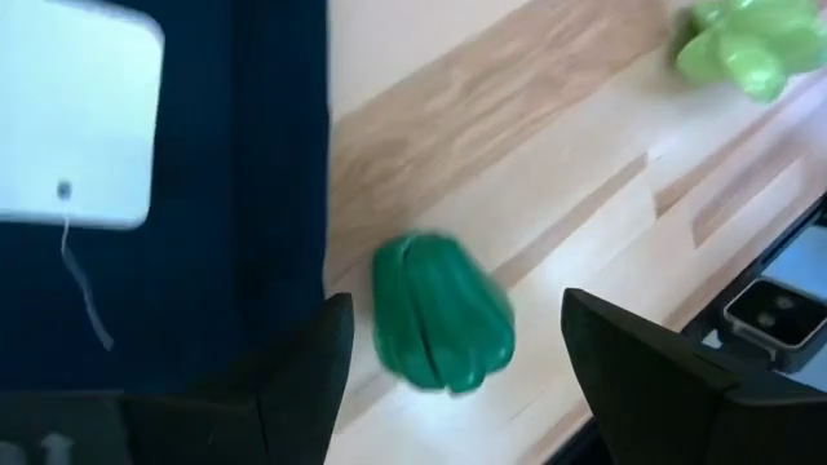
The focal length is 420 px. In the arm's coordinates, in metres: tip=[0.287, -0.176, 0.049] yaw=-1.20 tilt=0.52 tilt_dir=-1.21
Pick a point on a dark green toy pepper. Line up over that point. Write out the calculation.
Dark green toy pepper: at (443, 335)
Where the gripper would land: (402, 268)
Error right in the image ~ 0.004 m
Error up in the image ~ -0.017 m
Image right, in the arm's axes = (cos(yaw), sin(yaw)) = (cos(-1.20), sin(-1.20)) = (0.362, -0.932)
Image up, in the arm's axes = (-sin(yaw), cos(yaw)) = (0.932, 0.362)
Move = error right * image right + error up * image up = 0.004 * (0.362, -0.932) + (-0.017) * (0.932, 0.362) = (-0.014, -0.010) m
Target = tip + move = (0.287, -0.176) + (-0.014, -0.010) = (0.273, -0.186) m
Length of the move = sqrt((-0.014)**2 + (-0.010)**2) = 0.017 m
Already lined up (within 0.02 m)? 0.017 < 0.02, so yes
